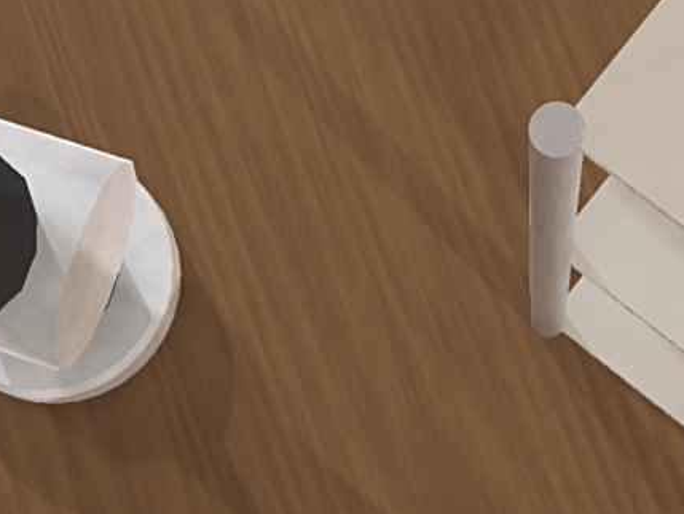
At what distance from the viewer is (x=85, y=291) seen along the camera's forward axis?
1044mm

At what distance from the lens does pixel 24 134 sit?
1.04m

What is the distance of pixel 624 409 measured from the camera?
3.880 ft

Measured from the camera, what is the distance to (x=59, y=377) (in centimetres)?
117.3

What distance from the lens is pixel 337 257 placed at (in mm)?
1206

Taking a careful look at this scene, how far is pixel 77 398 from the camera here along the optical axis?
119.1 cm

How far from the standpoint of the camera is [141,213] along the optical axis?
1.18 meters

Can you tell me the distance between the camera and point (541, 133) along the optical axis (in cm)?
71.4

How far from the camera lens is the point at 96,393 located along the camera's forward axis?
3.918 ft
